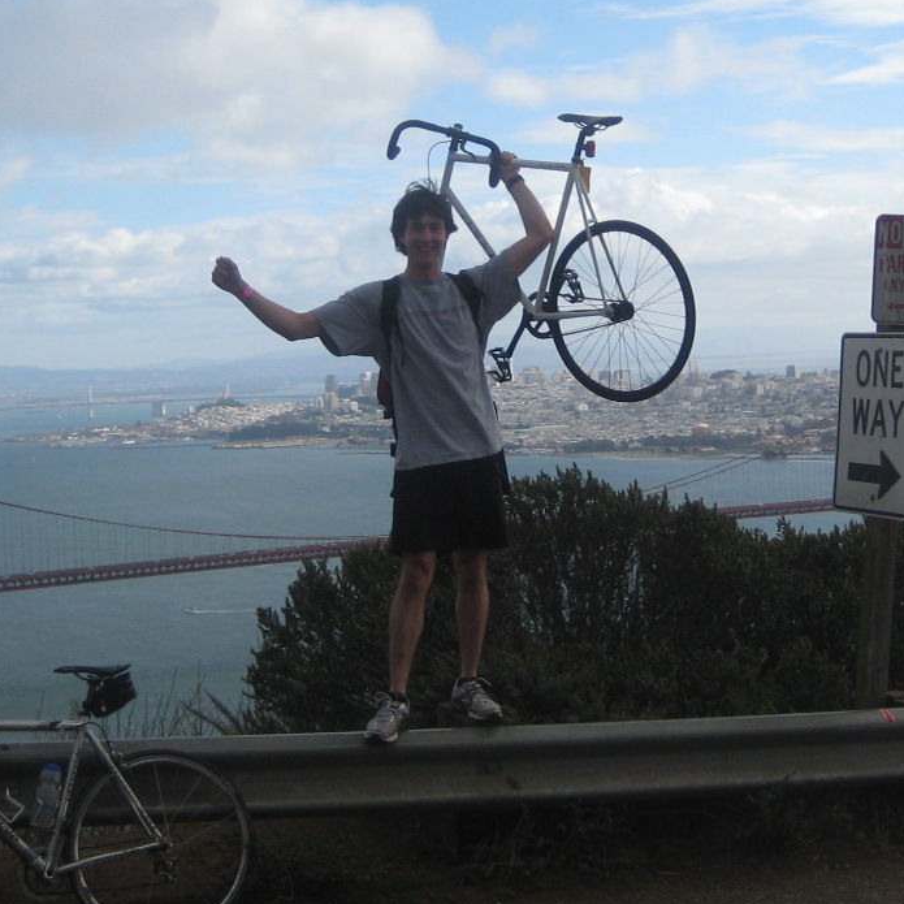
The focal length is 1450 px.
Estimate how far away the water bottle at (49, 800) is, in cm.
441.8
